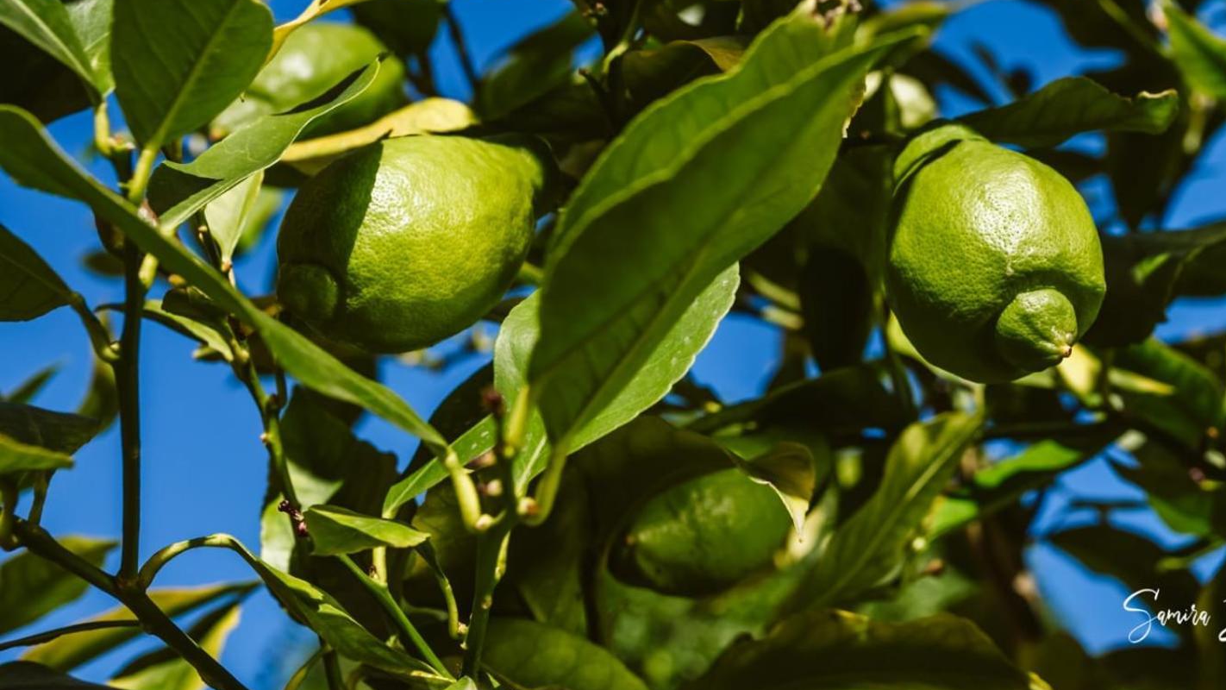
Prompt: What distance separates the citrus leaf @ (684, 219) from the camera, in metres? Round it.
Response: Depth: 0.41m.

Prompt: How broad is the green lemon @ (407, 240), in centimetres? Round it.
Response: 5cm, roughly.

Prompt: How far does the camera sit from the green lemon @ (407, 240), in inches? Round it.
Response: Somewhere near 20in.

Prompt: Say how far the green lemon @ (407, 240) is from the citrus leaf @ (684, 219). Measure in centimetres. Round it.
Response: The distance is about 13cm.

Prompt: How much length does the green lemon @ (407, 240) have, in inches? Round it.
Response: I'd say 3in.

